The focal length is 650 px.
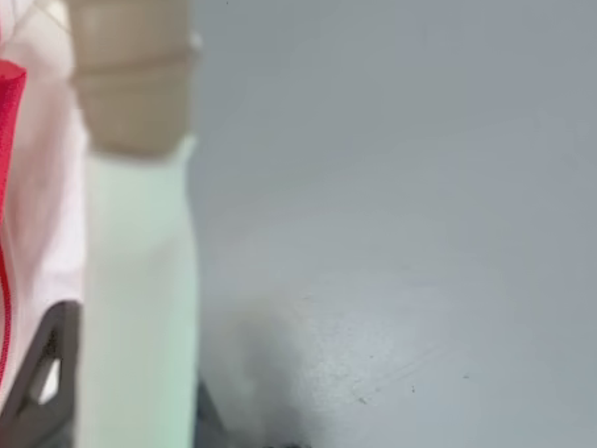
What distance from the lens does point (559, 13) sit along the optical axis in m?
0.454

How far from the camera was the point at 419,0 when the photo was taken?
1.463 ft

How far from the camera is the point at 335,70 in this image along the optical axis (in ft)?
1.478

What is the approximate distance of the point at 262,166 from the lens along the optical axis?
18.29 inches

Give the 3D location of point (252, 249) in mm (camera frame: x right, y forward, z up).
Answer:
(-33, 474, -18)

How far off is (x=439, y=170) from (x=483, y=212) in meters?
0.040

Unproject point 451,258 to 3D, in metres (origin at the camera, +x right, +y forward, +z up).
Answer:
(0.097, 0.485, -0.025)

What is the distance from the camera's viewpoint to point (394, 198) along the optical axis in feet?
1.566

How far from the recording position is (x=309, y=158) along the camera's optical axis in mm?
466

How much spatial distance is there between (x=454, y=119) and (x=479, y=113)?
0.048 feet

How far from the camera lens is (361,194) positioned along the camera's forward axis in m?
0.474

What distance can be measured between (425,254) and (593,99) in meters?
0.133

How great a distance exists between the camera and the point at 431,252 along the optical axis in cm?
48.4

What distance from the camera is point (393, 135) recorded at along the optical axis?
0.466 meters

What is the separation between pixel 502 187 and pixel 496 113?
1.88 inches

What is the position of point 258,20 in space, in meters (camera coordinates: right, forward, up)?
(-0.027, 0.435, 0.129)
